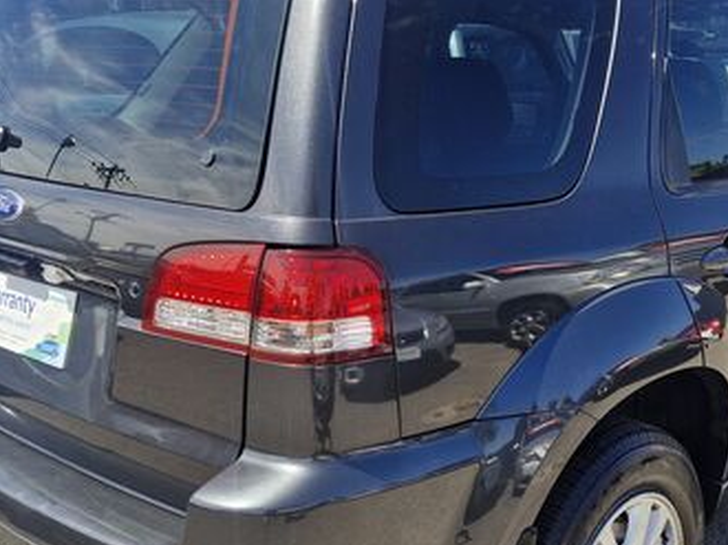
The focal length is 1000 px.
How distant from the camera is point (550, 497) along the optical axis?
2.08 metres

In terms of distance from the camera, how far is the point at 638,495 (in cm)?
223

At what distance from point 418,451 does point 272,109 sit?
0.65 m

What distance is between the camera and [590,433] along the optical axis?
2.09 m

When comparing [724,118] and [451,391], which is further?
[724,118]

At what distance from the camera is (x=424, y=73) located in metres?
1.86

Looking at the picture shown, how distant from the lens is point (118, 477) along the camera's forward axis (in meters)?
1.99

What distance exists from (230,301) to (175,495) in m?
0.40

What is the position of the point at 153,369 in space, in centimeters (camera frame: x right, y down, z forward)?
(-38, 18, 188)

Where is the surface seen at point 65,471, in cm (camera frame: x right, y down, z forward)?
(-60, 40, 208)

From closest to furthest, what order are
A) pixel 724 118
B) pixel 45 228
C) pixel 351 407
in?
pixel 351 407
pixel 45 228
pixel 724 118

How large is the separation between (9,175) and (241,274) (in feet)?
2.51

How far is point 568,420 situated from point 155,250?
2.81 feet

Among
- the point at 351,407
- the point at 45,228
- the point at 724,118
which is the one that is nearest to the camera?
the point at 351,407

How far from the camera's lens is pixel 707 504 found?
260 centimetres

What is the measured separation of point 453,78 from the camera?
6.29 ft

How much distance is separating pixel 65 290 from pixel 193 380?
40 centimetres

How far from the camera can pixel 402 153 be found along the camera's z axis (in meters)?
1.80

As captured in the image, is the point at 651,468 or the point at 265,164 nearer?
the point at 265,164

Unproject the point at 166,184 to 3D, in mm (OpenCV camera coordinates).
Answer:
(-353, -159, 1878)

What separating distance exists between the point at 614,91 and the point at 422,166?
64 cm

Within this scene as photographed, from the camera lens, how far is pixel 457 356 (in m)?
1.81
